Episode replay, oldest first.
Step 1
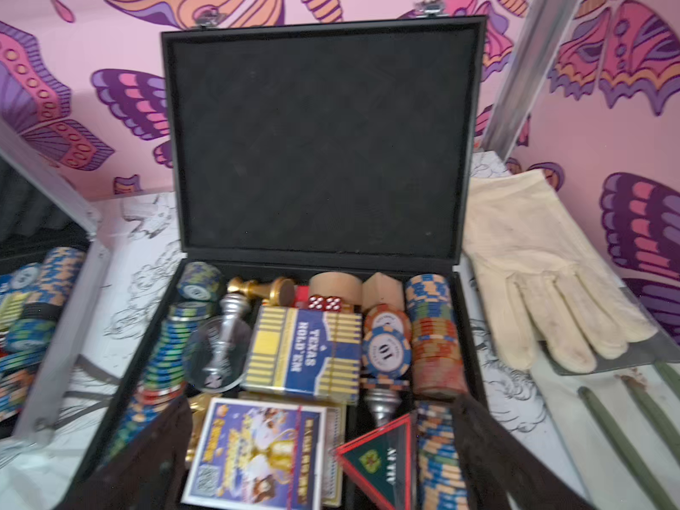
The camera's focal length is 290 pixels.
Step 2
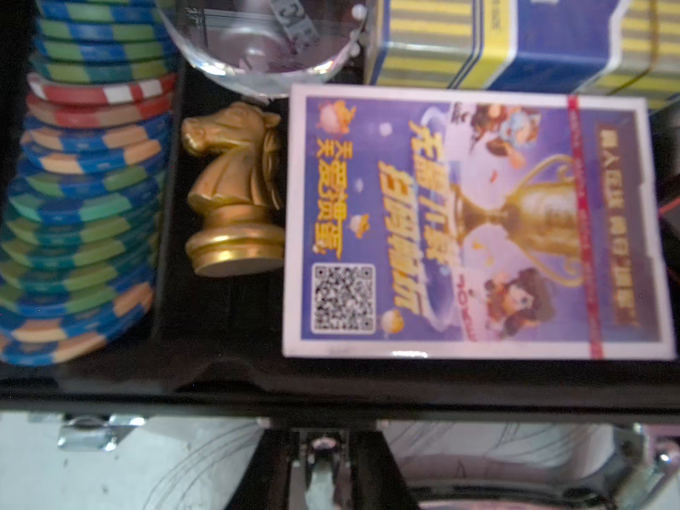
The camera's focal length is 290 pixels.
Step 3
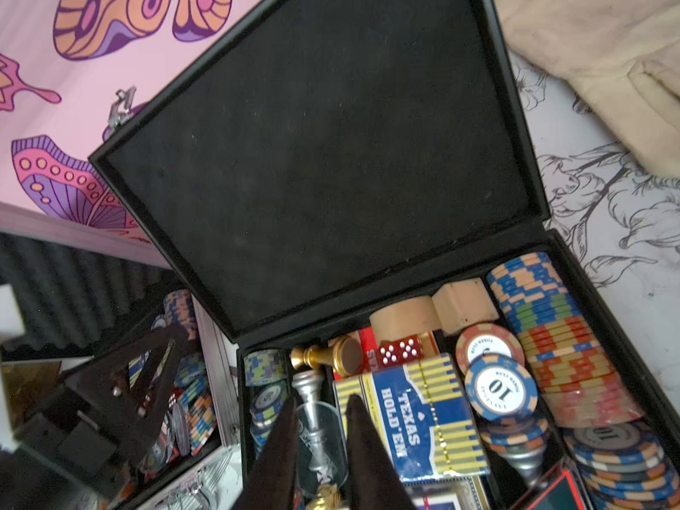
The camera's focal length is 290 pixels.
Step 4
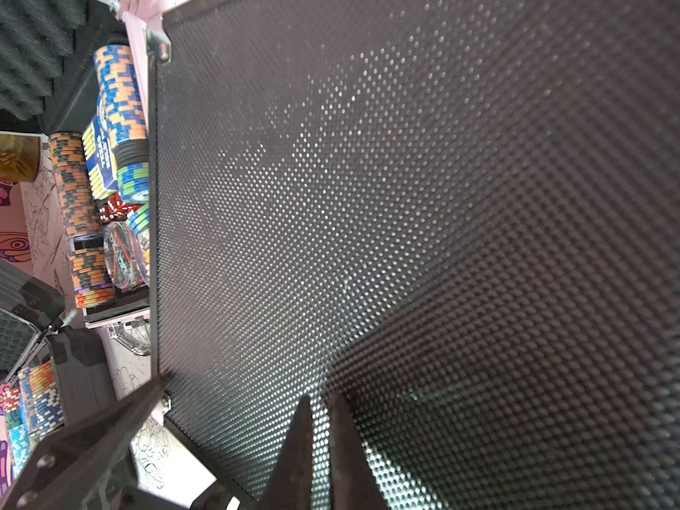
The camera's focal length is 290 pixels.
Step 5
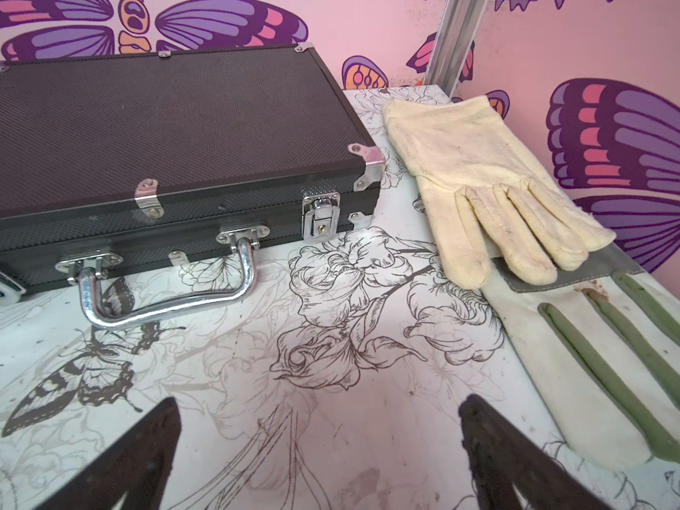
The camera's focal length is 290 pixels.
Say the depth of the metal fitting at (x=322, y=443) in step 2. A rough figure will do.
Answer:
The depth of the metal fitting at (x=322, y=443) in step 2 is 3 inches.
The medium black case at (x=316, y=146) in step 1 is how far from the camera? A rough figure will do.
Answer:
The camera sees the medium black case at (x=316, y=146) in step 1 at a depth of 11 inches.
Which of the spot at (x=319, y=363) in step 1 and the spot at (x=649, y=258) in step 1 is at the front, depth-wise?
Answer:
Looking at the spot at (x=319, y=363) in step 1 and the spot at (x=649, y=258) in step 1, what sits nearer the lens is the spot at (x=319, y=363) in step 1.
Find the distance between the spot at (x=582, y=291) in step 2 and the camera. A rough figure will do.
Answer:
Looking through the camera, the spot at (x=582, y=291) in step 2 is about 3 inches away.
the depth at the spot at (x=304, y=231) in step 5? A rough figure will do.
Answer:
Looking through the camera, the spot at (x=304, y=231) in step 5 is about 8 inches away.
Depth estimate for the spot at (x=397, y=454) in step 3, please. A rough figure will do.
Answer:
The camera sees the spot at (x=397, y=454) in step 3 at a depth of 8 inches.
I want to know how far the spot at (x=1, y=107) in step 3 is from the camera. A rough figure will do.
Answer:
The spot at (x=1, y=107) in step 3 sits 11 inches from the camera.
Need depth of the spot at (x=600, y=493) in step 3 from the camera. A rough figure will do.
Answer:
From where the picture was taken, the spot at (x=600, y=493) in step 3 is about 6 inches away.
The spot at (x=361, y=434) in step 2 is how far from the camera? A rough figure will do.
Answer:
The spot at (x=361, y=434) in step 2 has a depth from the camera of 3 inches.
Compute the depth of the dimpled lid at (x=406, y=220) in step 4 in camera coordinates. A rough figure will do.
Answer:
Along the camera's viewing axis, the dimpled lid at (x=406, y=220) in step 4 is 3 inches out.
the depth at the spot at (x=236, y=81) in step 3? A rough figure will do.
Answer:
The z-distance from the camera to the spot at (x=236, y=81) in step 3 is 8 inches.
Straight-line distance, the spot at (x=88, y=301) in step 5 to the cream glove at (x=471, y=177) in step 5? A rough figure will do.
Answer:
The real-world distance between the spot at (x=88, y=301) in step 5 and the cream glove at (x=471, y=177) in step 5 is approximately 12 inches.
